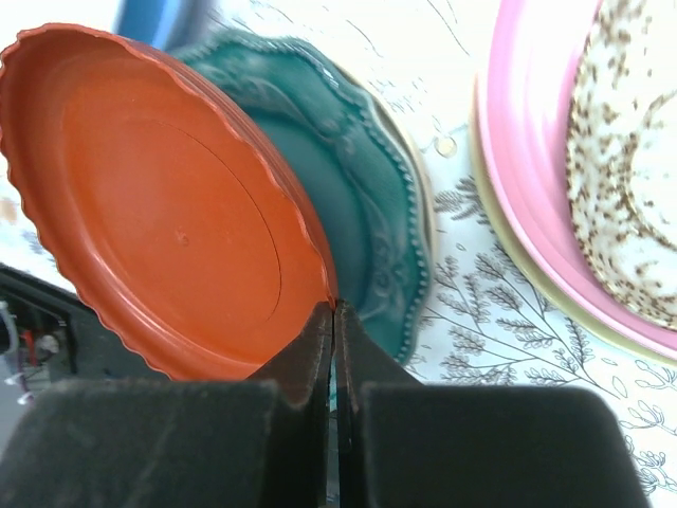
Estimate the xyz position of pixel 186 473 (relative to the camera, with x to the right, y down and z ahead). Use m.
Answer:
(-0.011, 0.016, 0.030)

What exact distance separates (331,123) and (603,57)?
0.103 m

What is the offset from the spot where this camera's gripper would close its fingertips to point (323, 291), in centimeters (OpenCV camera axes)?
(-0.4, -0.7, 0.3)

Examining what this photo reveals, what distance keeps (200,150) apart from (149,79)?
28 millimetres

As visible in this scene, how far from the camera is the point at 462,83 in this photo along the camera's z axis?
0.593 ft

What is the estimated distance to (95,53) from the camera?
0.144m

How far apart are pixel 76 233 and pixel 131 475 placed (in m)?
0.219

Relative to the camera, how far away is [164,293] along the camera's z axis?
212mm

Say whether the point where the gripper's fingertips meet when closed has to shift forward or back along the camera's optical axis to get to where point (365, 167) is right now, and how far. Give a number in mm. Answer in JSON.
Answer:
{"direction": "forward", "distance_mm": 30}

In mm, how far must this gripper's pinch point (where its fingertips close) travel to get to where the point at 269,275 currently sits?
34

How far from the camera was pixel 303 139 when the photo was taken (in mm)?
201

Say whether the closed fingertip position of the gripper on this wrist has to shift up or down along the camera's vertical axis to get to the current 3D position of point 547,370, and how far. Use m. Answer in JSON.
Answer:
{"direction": "down", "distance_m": 0.036}

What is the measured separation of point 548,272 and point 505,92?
2.66 inches

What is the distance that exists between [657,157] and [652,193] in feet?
0.041

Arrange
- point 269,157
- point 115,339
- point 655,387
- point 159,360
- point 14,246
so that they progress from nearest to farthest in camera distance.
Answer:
point 269,157 < point 655,387 < point 159,360 < point 115,339 < point 14,246

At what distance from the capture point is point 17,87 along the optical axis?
16.1cm

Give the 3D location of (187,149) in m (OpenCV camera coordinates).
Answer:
(-0.056, -0.040, 0.154)

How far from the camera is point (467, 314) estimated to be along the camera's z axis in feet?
0.693

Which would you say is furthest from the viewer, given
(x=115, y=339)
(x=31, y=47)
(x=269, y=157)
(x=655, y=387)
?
(x=115, y=339)

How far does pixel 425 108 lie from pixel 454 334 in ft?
0.375

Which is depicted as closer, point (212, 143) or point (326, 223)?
point (212, 143)

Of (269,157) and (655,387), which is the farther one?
(655,387)

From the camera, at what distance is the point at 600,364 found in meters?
0.189

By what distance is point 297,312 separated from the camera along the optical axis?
16.8cm

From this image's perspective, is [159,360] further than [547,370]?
Yes

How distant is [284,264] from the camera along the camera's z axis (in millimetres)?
158

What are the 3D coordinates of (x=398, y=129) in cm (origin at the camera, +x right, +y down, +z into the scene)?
(2.6, -5.7, 18.5)
